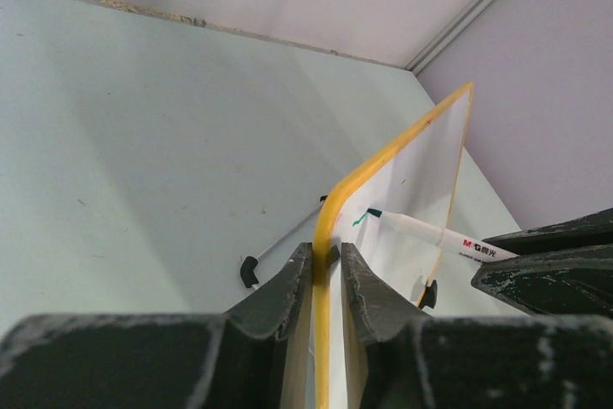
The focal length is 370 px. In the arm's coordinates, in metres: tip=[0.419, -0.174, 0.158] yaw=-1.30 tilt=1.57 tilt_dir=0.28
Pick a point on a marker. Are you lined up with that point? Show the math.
Marker: at (445, 239)
Going straight down, the gripper lands at: (196, 354)
Offset right in the picture ≈ 0.046 m
Offset up in the picture ≈ 0.011 m
Picture right, in the arm's axes = (cos(yaw), sin(yaw)) = (cos(-1.30), sin(-1.30)) = (0.267, -0.964)
Picture up, in the arm's axes = (-sin(yaw), cos(yaw)) = (0.964, 0.267)
Move = offset right * picture right + offset up * picture up = 0.046 * (0.267, -0.964) + 0.011 * (0.964, 0.267) = (0.023, -0.041) m
New position = tip + move = (0.419, -0.174) + (0.023, -0.041) = (0.442, -0.215) m
Length of the move = sqrt(0.023^2 + (-0.041)^2) = 0.047 m
Lined up (within 0.02 m)? 0.047 >= 0.02, so no
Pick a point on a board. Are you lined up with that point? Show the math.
Board: at (403, 182)
Going straight down, the gripper lands at: (196, 354)
Offset right in the picture ≈ 0.052 m
Offset up in the picture ≈ 0.068 m
Picture right, in the arm's axes = (cos(yaw), sin(yaw)) = (cos(-1.30), sin(-1.30)) = (0.267, -0.964)
Picture up, in the arm's axes = (-sin(yaw), cos(yaw)) = (0.964, 0.267)
Move = offset right * picture right + offset up * picture up = 0.052 * (0.267, -0.964) + 0.068 * (0.964, 0.267) = (0.079, -0.032) m
New position = tip + move = (0.419, -0.174) + (0.079, -0.032) = (0.498, -0.206) m
Length of the move = sqrt(0.079^2 + (-0.032)^2) = 0.085 m
Lined up (within 0.02 m)? 0.085 >= 0.02, so no
